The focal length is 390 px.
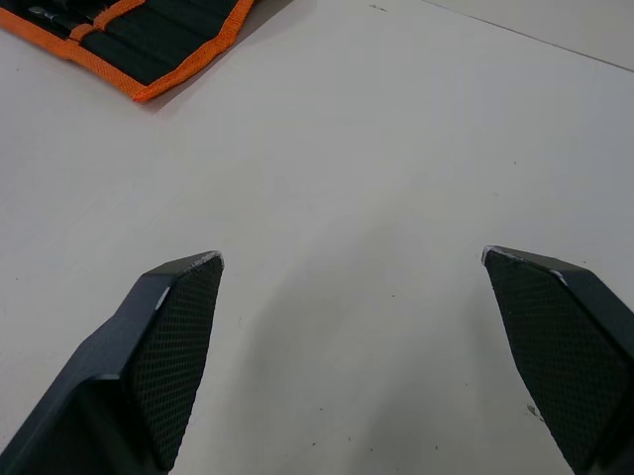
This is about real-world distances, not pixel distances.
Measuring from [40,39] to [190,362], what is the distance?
22.7 cm

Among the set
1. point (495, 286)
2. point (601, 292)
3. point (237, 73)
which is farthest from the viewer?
point (237, 73)

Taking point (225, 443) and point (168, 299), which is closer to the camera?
point (168, 299)

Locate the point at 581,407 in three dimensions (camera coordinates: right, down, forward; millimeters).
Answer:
(45, 29, 65)

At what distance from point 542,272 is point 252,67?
0.173 metres

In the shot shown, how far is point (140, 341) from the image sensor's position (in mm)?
59

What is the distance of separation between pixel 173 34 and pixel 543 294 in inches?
8.79

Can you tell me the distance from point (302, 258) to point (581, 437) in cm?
9.0

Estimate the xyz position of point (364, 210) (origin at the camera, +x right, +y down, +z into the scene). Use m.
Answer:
(0.018, -0.010, 0.148)

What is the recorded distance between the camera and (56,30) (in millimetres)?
219

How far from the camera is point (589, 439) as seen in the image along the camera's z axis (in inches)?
2.53

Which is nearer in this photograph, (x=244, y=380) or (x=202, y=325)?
(x=202, y=325)

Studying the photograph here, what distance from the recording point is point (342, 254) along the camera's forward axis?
5.40 inches

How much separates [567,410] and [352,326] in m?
0.063

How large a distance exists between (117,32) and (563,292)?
24.4 centimetres

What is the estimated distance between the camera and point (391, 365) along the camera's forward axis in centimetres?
11.6

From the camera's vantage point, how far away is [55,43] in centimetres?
21.0

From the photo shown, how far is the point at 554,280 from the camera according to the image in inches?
2.82

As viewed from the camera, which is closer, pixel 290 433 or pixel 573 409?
pixel 573 409

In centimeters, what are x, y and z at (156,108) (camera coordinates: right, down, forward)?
(-7.6, -6.1, 18.5)

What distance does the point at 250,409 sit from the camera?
109 millimetres

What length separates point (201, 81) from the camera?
193 millimetres

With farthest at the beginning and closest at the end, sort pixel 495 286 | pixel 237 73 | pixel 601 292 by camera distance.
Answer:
pixel 237 73
pixel 495 286
pixel 601 292
